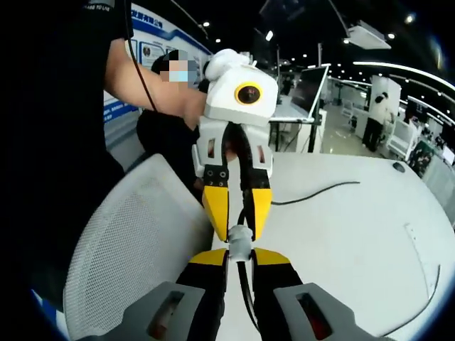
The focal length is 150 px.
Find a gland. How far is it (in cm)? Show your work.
Location: (241, 241)
Endpoints: (228, 243), (252, 243)
Apparent size = 252 − 228 = 24 px
Physical size ≈ 1.9 cm
Distance from the camera = focal length × physical size ÷ apparent size = 150 × 1.9 ÷ 24 = 11.9 cm
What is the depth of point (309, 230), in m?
0.290
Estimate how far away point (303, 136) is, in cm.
180.6
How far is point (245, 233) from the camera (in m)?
0.114
